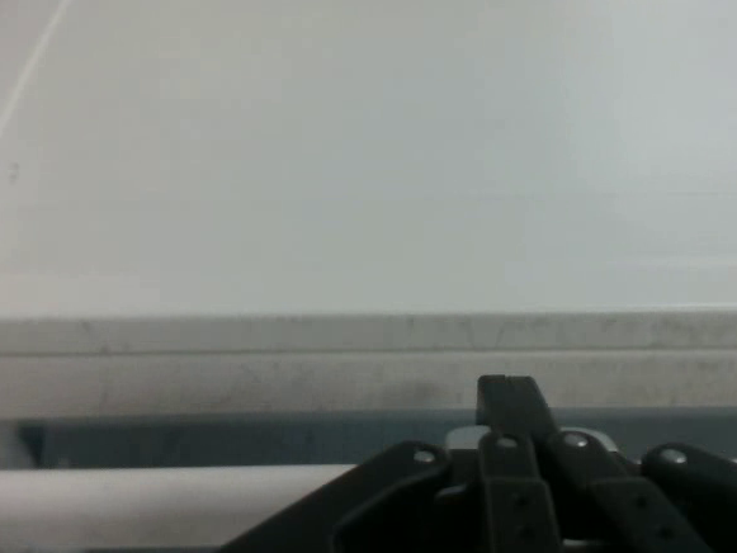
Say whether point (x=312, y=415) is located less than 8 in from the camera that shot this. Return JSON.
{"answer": false}
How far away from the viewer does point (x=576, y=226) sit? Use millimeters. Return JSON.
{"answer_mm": 258}
